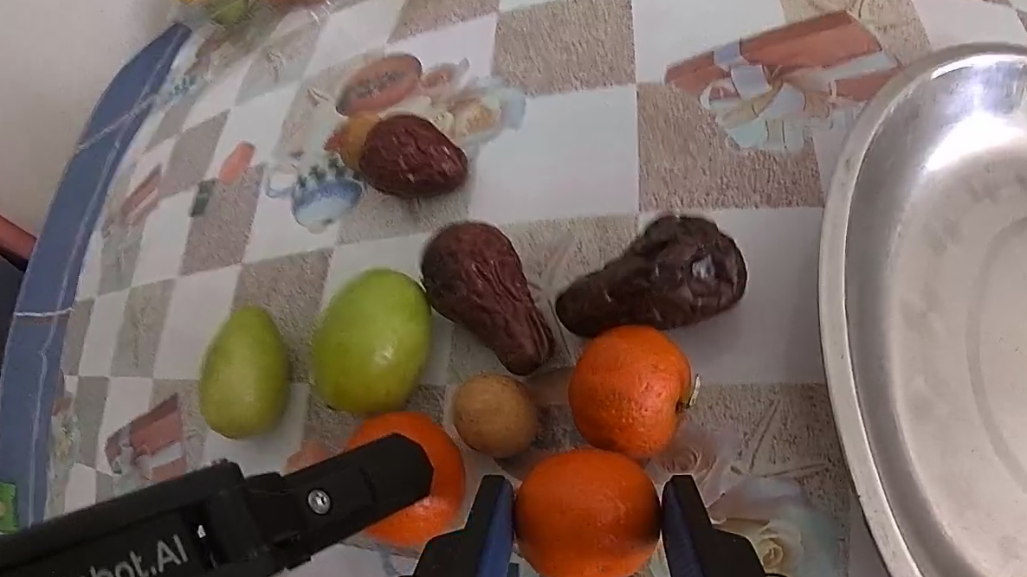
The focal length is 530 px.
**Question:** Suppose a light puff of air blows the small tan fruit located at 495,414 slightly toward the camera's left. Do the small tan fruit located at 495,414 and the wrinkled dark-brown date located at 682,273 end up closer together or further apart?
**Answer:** Further apart

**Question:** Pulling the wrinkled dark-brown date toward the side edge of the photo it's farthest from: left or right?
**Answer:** Left

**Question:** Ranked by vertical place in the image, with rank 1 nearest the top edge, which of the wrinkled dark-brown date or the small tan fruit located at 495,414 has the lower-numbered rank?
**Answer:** The wrinkled dark-brown date

